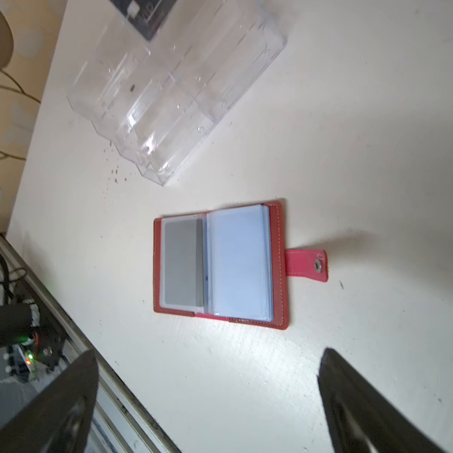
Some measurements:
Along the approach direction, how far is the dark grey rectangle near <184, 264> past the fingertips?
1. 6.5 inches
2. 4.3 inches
1. 6.5 inches
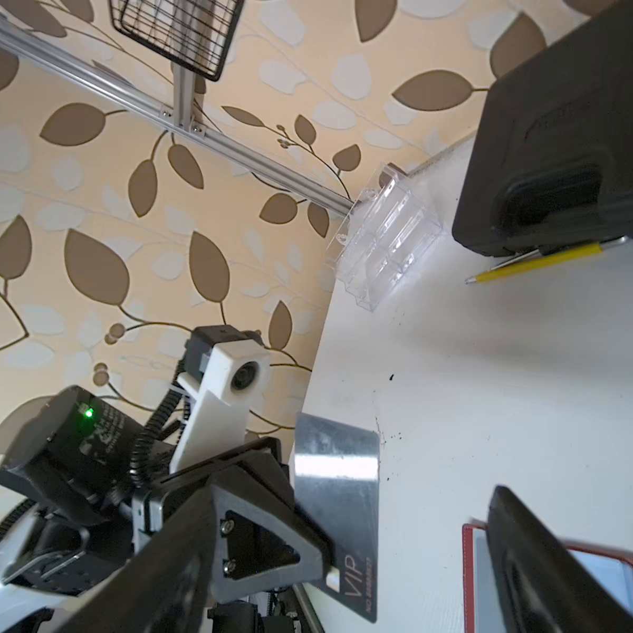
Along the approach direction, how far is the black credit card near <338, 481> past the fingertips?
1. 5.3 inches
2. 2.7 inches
2. 2.7 inches
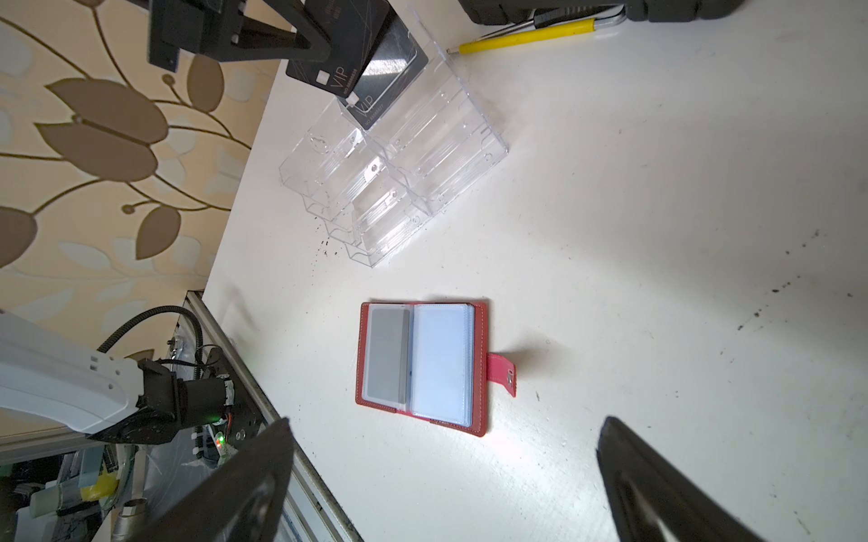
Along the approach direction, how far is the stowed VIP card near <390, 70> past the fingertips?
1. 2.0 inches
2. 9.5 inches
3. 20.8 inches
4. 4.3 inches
2. 9.5 inches
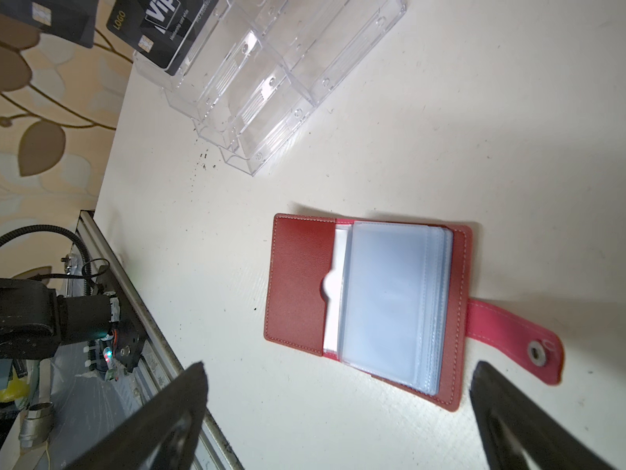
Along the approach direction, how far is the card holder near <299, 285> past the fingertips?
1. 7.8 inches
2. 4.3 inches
2. 4.3 inches
